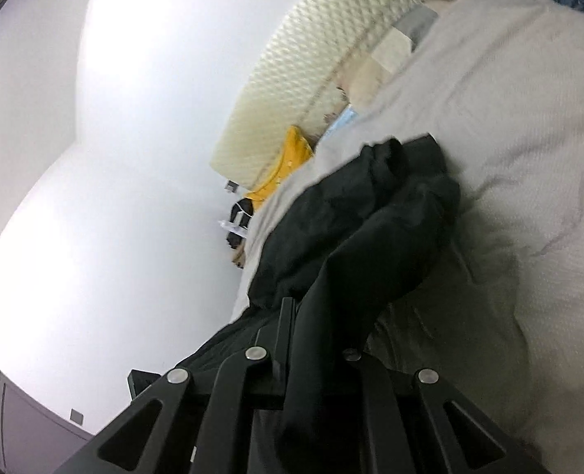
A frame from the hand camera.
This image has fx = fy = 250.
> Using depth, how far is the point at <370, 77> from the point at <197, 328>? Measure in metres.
1.75 m
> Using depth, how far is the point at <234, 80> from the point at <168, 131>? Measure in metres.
0.67 m
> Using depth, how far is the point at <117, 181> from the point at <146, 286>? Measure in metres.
0.95 m
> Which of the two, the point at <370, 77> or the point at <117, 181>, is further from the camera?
the point at <117, 181>
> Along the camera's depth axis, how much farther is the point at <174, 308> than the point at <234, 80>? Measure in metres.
0.33 m
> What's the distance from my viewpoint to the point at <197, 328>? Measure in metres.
1.58 m
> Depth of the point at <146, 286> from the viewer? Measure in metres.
1.53 m
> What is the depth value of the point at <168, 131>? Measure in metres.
1.57 m
